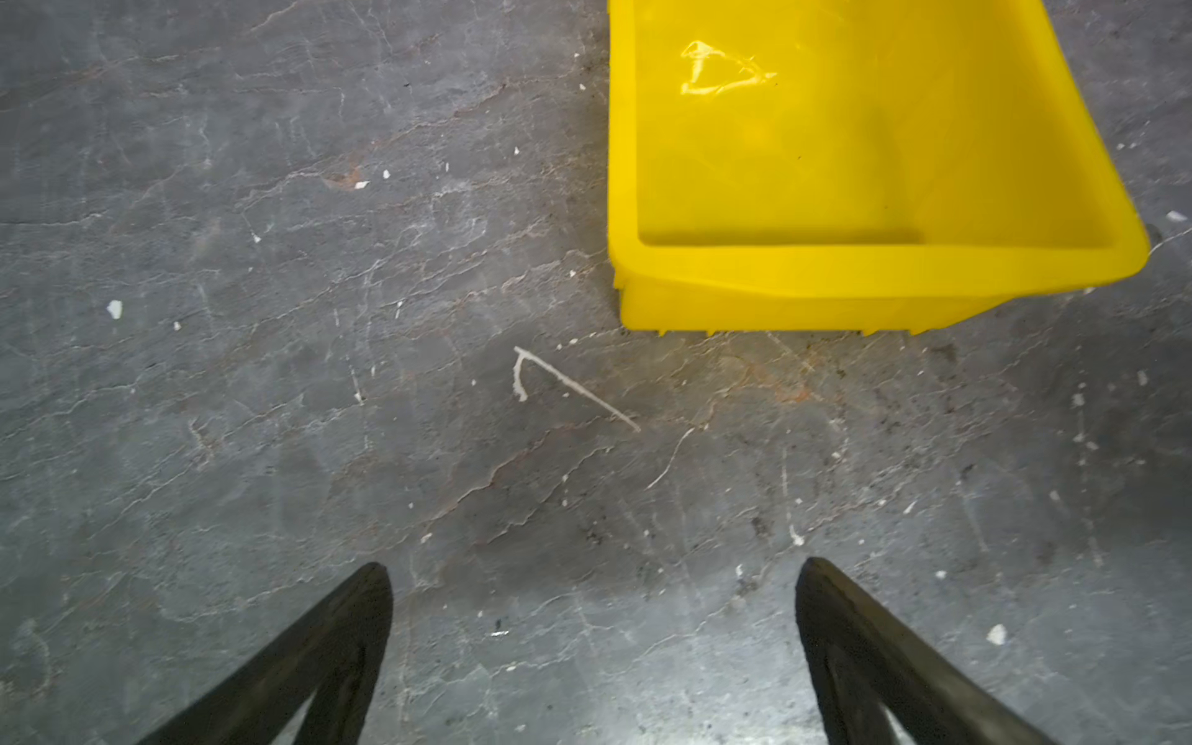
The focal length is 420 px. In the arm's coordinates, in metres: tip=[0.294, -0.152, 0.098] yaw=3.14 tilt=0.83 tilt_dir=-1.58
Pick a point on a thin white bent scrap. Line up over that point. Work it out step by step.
Thin white bent scrap: pixel (523, 355)
Where the gripper would land: (592, 565)
Gap right in the image: about -0.033 m
Gap up in the image: about 0.089 m
Image right, in the arm's axes = (cos(yaw), sin(yaw)) = (cos(3.14), sin(3.14)) = (-1.000, 0.002)
Image up, in the arm's axes = (-sin(yaw), cos(yaw)) = (-0.002, -1.000)
Move = gap right * image right + gap up * image up = -0.033 * (-1.000, 0.002) + 0.089 * (-0.002, -1.000) = (0.033, -0.089) m
Goal = tip + move = (0.294, -0.152) + (0.033, -0.089) = (0.327, -0.241) m
Length of the move = sqrt(0.033^2 + (-0.089)^2) = 0.095 m
Lined up already (within 0.02 m)? 0.095 >= 0.02, so no
